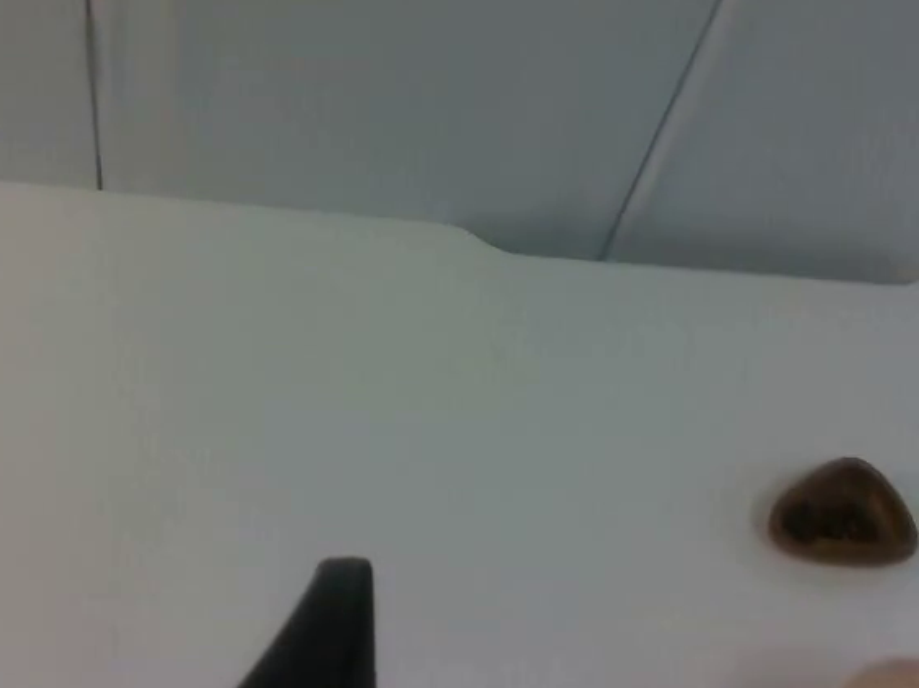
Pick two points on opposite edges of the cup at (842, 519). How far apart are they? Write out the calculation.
True size ≈ 7.1 cm
Edges: (842, 458), (842, 566)
Size in the image = 566 − 458 = 108 px
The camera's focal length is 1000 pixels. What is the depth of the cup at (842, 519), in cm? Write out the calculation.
Depth = focal length × true size / size in the image = 1000 × 7.1 / 108 = 65.7 cm
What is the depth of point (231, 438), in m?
0.611
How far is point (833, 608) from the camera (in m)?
0.604
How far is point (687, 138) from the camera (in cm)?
72.9
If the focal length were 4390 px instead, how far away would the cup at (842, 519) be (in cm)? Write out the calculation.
Depth = focal length × true size / size in the image = 4390 × 7.1 / 108 = 288.6 cm
